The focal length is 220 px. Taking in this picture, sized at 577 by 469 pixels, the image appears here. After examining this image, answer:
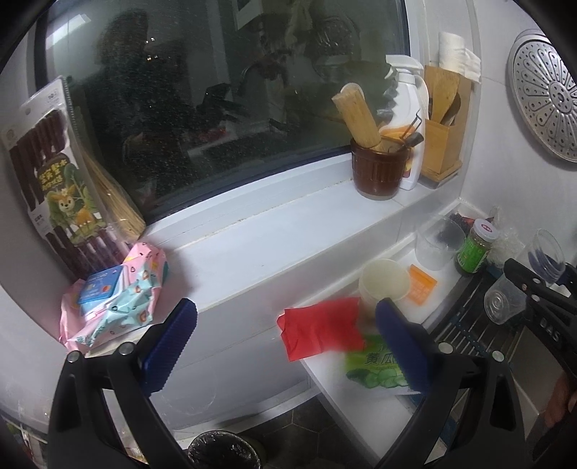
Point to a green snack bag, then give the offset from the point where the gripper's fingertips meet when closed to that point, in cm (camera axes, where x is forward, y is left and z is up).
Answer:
(374, 368), offset (12.9, -12.9, -14.6)

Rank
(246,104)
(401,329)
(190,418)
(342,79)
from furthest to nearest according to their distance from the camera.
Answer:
(190,418) → (342,79) → (246,104) → (401,329)

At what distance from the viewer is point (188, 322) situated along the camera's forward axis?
100mm

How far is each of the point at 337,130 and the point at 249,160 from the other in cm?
18.6

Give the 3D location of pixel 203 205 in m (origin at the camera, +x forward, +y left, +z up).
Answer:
(0.319, 0.124, 0.055)

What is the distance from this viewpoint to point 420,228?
1.368ft

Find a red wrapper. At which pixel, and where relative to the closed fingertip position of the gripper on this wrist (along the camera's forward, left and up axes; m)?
(320, 332), offset (0.174, -0.053, -0.099)

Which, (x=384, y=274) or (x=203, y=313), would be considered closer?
(x=203, y=313)

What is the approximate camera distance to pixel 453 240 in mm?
385

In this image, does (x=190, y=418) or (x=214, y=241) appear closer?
(x=214, y=241)

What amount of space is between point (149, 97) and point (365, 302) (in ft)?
1.321

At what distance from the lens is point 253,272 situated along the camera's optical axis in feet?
0.896

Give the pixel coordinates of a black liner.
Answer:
(223, 451)

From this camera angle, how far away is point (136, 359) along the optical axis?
6.0cm

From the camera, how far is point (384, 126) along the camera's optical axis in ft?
1.118

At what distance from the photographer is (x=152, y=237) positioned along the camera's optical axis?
286 mm

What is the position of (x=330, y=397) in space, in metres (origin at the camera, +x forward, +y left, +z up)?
(0.247, -0.063, -0.216)

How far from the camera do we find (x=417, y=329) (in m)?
0.077

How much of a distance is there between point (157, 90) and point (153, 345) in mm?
305

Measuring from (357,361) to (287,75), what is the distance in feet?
1.470
